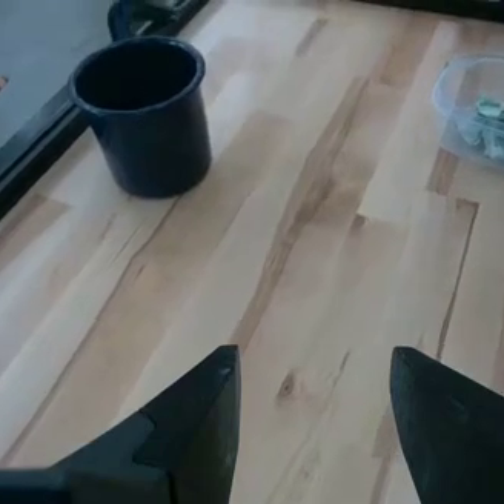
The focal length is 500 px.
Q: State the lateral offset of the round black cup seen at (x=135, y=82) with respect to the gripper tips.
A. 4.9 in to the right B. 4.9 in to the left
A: B.
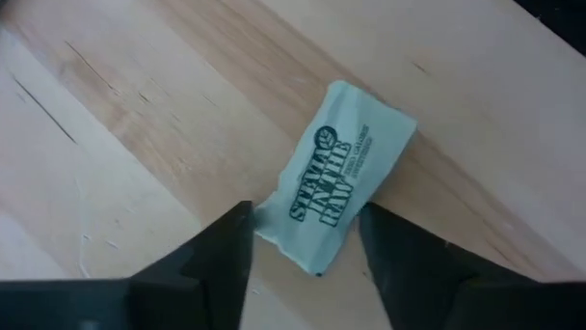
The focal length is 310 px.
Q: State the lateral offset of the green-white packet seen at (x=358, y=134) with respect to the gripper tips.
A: 0.6 in to the right
